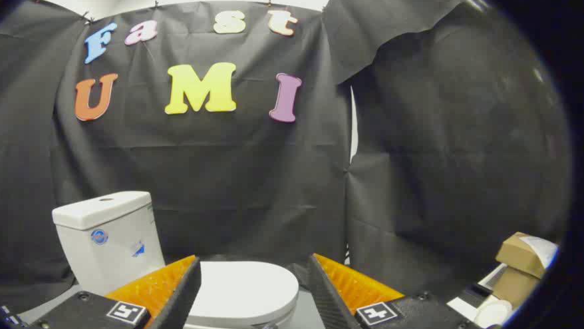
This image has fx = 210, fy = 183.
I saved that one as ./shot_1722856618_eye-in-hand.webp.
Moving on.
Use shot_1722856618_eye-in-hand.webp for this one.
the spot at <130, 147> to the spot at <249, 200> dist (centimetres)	75.7
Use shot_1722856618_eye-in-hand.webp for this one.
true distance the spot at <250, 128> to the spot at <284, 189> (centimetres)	43.3
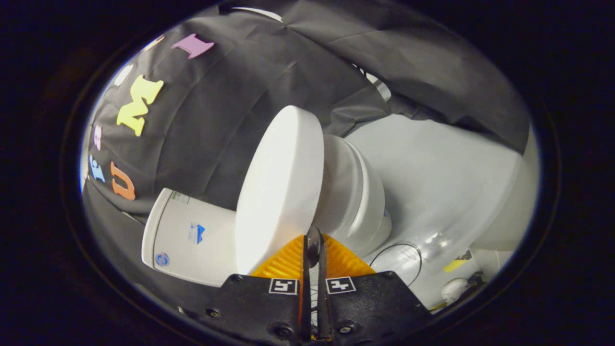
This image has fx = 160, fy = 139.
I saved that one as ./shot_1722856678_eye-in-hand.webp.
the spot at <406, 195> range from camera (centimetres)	53.7
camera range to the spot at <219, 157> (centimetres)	85.1
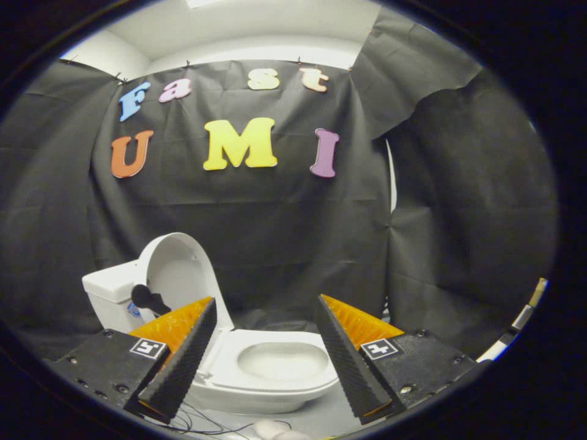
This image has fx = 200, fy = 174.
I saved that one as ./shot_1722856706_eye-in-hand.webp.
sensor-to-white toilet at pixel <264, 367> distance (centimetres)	43.0
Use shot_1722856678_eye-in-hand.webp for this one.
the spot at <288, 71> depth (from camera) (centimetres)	67.2
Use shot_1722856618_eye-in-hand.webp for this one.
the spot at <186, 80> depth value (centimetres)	96.2
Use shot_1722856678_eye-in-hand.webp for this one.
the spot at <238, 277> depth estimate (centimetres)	6.2
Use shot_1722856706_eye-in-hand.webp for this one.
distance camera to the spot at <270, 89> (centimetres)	92.9
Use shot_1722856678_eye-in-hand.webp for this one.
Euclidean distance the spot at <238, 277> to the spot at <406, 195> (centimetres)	63.9
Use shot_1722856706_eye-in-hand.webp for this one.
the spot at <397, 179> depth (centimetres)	89.6
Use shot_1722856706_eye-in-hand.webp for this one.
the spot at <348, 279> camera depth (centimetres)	109.9
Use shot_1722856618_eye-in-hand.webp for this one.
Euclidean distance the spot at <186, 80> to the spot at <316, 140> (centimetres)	80.8
